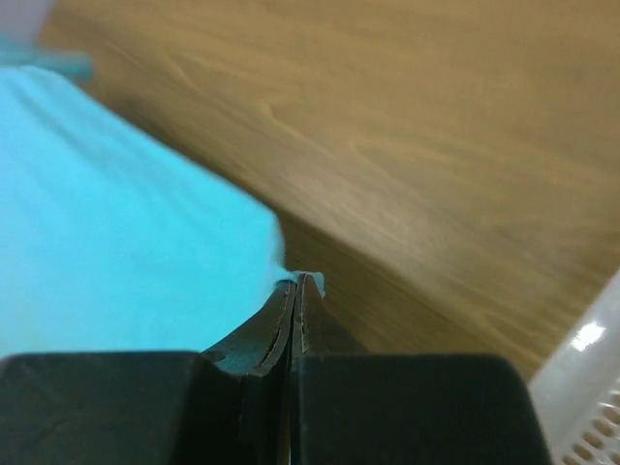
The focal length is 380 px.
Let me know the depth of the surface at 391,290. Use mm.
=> Approximately 313 millimetres.
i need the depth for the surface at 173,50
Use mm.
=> Depth: 500 millimetres.
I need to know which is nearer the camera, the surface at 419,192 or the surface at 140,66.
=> the surface at 419,192
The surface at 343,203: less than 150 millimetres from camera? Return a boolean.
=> false
